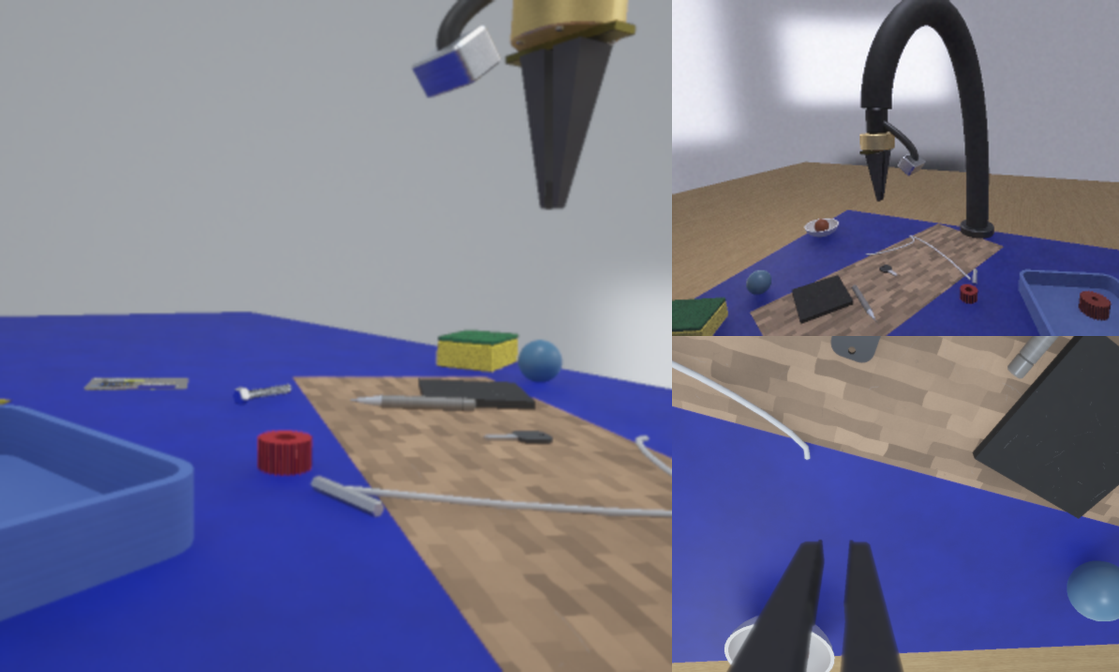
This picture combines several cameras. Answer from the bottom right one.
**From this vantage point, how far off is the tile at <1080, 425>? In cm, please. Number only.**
24.4

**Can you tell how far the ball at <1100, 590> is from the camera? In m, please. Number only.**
0.292

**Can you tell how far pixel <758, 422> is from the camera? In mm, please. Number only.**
242

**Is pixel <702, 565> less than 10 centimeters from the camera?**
No

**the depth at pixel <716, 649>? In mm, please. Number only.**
379

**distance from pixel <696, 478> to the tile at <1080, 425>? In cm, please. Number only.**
23.7

